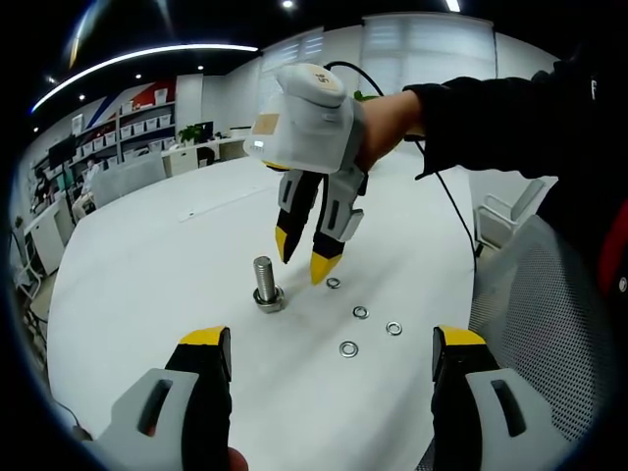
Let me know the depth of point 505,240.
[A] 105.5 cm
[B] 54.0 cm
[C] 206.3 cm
A

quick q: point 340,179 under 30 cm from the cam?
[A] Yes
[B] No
A

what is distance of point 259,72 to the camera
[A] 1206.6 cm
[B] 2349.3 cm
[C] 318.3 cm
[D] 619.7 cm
C

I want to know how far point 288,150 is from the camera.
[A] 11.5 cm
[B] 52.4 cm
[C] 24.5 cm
A

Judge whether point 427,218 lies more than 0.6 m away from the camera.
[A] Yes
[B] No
B

